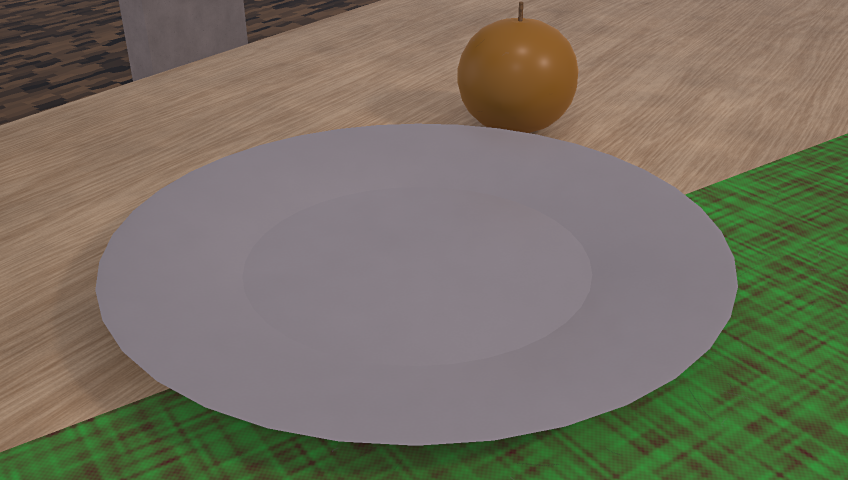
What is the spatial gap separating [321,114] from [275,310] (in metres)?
0.223

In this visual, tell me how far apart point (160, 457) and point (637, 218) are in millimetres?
217

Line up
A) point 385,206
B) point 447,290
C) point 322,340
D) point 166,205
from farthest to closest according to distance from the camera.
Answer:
1. point 385,206
2. point 166,205
3. point 447,290
4. point 322,340

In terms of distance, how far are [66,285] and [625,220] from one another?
0.770ft

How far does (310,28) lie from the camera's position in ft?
2.255

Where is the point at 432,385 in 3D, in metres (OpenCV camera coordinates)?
(0.003, 0.046, 0.263)

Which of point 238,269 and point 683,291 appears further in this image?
point 238,269

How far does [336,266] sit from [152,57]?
5.803 feet

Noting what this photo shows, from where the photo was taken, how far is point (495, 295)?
320 mm

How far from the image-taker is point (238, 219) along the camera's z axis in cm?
36.7

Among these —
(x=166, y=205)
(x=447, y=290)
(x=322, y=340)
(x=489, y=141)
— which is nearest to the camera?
(x=322, y=340)

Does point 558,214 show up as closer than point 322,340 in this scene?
No

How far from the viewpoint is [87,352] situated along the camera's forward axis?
0.296 meters

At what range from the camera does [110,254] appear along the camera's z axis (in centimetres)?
32.3

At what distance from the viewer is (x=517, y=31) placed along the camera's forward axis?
1.461ft

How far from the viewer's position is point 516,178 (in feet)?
1.324

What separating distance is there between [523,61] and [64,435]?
28.9 cm

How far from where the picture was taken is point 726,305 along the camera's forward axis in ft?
0.952

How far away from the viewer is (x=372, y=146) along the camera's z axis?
0.428 meters

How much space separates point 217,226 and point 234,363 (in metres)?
0.104

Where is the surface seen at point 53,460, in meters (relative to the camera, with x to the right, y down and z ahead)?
(-0.111, 0.066, 0.248)

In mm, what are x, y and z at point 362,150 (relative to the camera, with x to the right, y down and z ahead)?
(-31, -46, 425)
